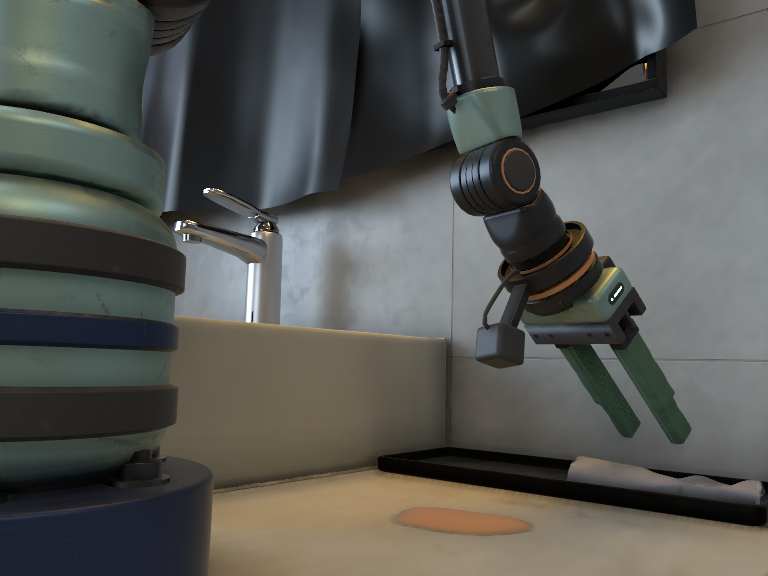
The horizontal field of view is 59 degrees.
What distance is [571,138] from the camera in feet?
2.245

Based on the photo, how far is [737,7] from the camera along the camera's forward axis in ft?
1.956

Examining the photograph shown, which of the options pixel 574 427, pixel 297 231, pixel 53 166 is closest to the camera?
pixel 53 166

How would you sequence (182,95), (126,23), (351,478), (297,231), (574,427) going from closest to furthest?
(126,23), (351,478), (574,427), (297,231), (182,95)

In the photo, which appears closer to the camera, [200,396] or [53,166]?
[53,166]

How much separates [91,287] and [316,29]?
0.712 metres

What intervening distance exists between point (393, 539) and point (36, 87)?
0.286 meters

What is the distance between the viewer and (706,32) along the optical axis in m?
0.611

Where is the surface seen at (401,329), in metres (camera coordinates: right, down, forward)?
(0.021, 0.049, 0.797)

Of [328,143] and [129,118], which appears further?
[328,143]

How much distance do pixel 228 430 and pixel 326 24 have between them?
57.2cm

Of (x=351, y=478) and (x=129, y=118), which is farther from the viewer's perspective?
(x=351, y=478)

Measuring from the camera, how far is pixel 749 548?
38.1 centimetres

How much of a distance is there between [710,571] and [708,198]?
362 millimetres

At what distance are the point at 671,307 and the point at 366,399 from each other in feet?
0.949

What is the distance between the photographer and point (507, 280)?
1.492 ft

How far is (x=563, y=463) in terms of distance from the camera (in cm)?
63.9

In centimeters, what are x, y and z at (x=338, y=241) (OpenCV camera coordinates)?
(-5.9, -6.0, 87.9)

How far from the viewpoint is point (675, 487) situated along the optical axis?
493 millimetres

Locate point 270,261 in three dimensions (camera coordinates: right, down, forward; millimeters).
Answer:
(-142, -33, 847)

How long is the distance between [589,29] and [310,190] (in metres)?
0.368

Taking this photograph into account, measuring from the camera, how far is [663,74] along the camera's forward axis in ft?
2.034

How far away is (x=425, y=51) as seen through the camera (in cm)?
77.1
